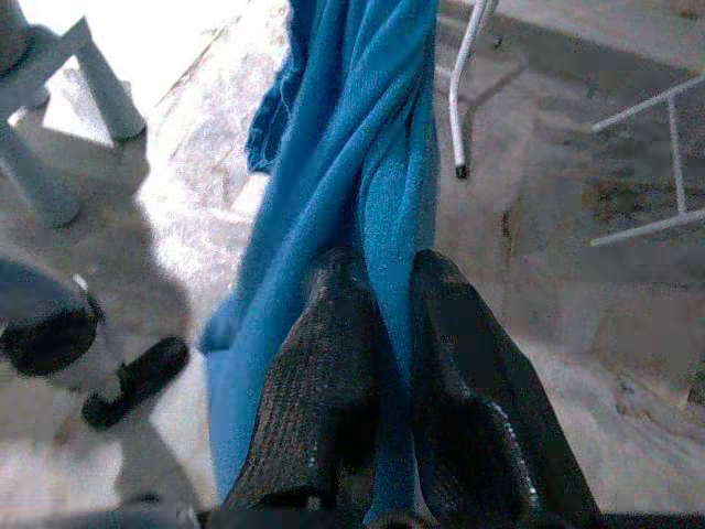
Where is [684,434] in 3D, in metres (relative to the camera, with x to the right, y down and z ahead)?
(0.625, 0.331, 0.845)

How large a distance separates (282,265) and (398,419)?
0.139 ft

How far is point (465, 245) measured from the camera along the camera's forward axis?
974mm

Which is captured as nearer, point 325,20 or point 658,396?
point 325,20

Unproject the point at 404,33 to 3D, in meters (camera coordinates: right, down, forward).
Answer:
(0.010, -0.045, 0.090)

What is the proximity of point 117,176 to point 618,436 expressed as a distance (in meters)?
1.119

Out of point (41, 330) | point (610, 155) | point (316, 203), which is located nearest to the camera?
point (316, 203)

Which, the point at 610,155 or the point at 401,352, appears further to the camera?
the point at 610,155

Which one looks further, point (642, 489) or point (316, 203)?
point (642, 489)

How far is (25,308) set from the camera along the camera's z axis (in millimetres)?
404

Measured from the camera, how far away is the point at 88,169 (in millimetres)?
954

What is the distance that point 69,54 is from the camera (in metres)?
0.795

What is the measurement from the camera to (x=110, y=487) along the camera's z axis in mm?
694

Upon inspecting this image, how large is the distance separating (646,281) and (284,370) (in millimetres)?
1135

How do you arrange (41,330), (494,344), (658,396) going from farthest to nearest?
(658,396), (41,330), (494,344)

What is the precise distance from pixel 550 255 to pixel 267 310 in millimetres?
997

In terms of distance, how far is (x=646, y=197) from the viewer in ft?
3.640

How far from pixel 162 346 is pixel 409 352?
79.5 centimetres

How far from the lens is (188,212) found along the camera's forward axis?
0.932 m

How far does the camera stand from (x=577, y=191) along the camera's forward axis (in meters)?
1.090

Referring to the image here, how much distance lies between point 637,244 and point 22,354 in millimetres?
1150

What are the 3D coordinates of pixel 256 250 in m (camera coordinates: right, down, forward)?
(-0.025, -0.002, 0.117)

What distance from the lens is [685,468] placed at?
818 millimetres
